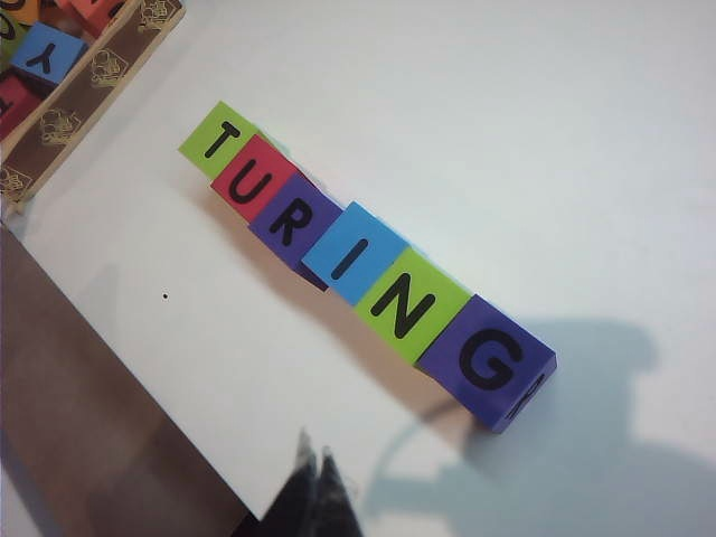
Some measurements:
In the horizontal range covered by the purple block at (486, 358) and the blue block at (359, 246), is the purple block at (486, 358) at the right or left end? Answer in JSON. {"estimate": "right"}
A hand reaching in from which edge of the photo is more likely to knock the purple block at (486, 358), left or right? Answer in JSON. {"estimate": "right"}
